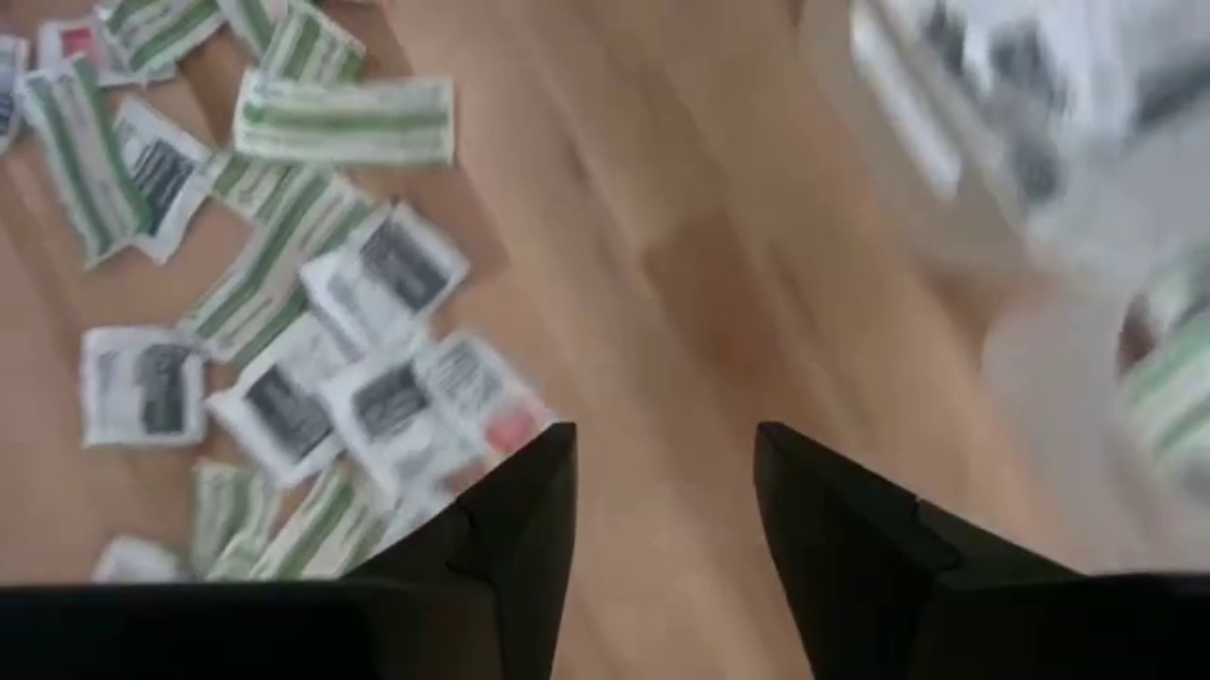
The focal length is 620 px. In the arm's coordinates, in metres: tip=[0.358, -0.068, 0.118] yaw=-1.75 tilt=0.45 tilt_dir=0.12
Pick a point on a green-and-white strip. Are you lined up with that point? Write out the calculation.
Green-and-white strip: at (106, 206)
Going straight down, the gripper lands at: (692, 416)
Error right in the picture ≈ -0.240 m
Error up in the picture ≈ 0.084 m
Picture right, in the arm's axes = (cos(yaw), sin(yaw)) = (cos(-1.75), sin(-1.75)) = (-0.178, -0.984)
Picture up, in the arm's axes = (-sin(yaw), cos(yaw)) = (0.984, -0.178)
Move = error right · picture right + error up · picture up = -0.240 · (-0.178, -0.984) + 0.084 · (0.984, -0.178) = (0.125, 0.221) m
Target = tip + move = (0.358, -0.068) + (0.125, 0.221) = (0.483, 0.153) m
Distance to move = √(0.125² + 0.221²) = 0.254 m
Lined up (within 0.02 m)? 0.254 ≥ 0.02, so no
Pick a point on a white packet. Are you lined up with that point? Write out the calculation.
White packet: at (140, 365)
Going straight down, the gripper lands at: (692, 416)
Error right in the picture ≈ -0.223 m
Error up in the picture ≈ 0.018 m
Picture right, in the arm's axes = (cos(yaw), sin(yaw)) = (cos(-1.75), sin(-1.75)) = (-0.178, -0.984)
Picture up, in the arm's axes = (-sin(yaw), cos(yaw)) = (0.984, -0.178)
Move = error right · picture right + error up · picture up = -0.223 · (-0.178, -0.984) + 0.018 · (0.984, -0.178) = (0.057, 0.216) m
Target = tip + move = (0.358, -0.068) + (0.057, 0.216) = (0.415, 0.148) m
Distance to move = √(0.057² + 0.216²) = 0.223 m
Lined up (within 0.02 m)? 0.223 ≥ 0.02, so no
